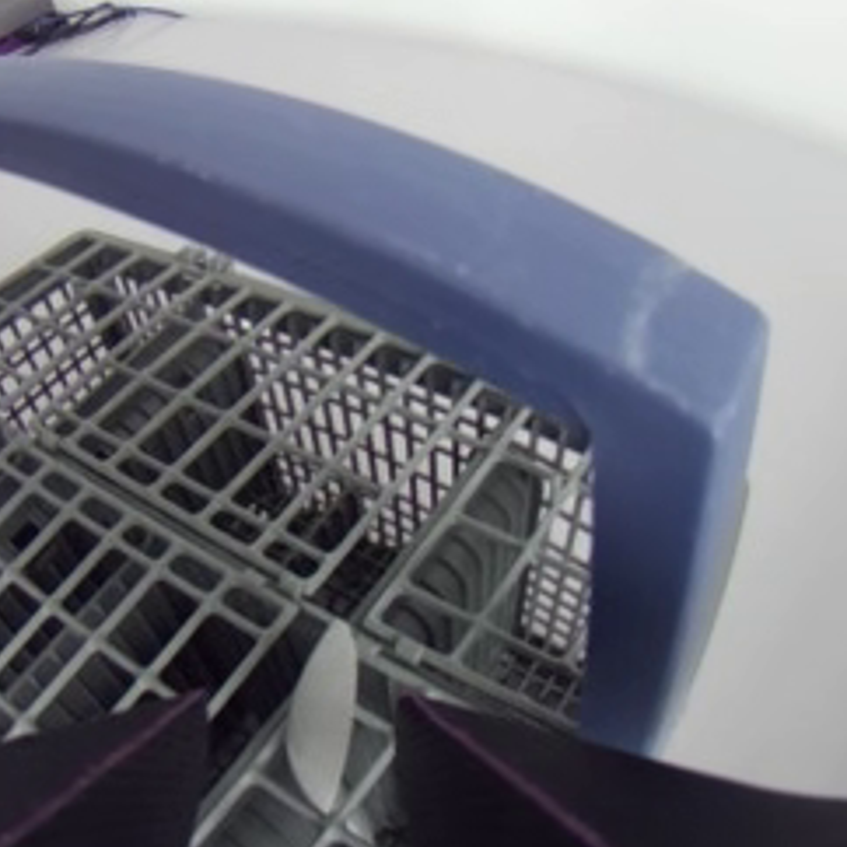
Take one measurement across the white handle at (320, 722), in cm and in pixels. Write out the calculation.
Real size ≈ 2.9 cm
Edge pixels: (305, 794), (342, 623)
Size in the image = √((342 - 305)² + (794 - 623)²) = 175 px
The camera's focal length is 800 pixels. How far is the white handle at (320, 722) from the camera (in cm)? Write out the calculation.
Distance = focal length · real size / size in the image = 800 · 2.9 / 175 = 13.3 cm
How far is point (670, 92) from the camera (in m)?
0.510
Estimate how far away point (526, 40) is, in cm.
56.2
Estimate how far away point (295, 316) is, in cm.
20.0
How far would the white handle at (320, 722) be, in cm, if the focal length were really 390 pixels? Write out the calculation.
Distance = focal length · real size / size in the image = 390 · 2.9 / 175 = 6.5 cm
